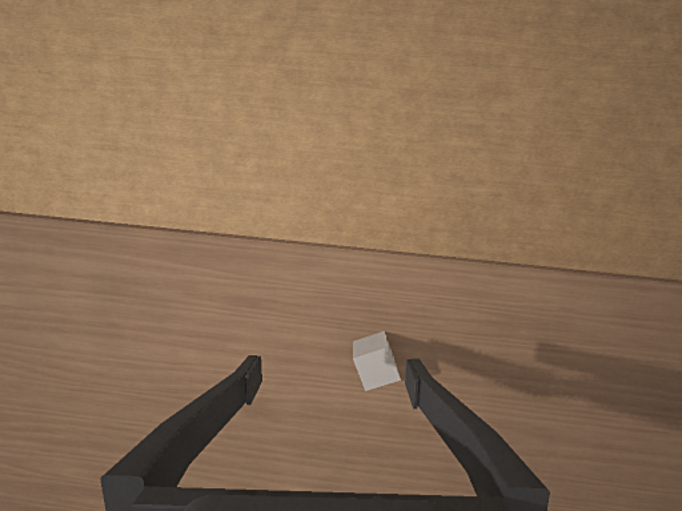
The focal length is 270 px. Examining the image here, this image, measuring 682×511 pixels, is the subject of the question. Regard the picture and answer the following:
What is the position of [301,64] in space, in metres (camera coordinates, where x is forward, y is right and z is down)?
(1.077, -0.157, -0.761)

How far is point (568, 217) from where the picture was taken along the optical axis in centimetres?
111.2

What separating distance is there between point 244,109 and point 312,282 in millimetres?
1129

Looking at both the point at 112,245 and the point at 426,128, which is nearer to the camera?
the point at 112,245

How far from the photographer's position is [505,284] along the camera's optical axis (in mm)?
239

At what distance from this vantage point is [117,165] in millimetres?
1170

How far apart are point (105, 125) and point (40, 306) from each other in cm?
128.1

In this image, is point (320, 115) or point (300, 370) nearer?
point (300, 370)

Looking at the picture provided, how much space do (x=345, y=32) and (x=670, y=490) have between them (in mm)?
1385

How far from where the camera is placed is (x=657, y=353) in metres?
0.242

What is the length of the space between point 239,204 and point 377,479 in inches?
43.67

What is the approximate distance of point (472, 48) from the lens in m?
1.040

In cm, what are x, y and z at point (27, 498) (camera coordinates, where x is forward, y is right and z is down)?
(29.8, -34.5, 26.8)

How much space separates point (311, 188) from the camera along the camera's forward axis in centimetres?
114.4

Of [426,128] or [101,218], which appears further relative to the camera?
[101,218]

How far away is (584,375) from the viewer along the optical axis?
0.248 meters

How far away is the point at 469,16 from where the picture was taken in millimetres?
1025
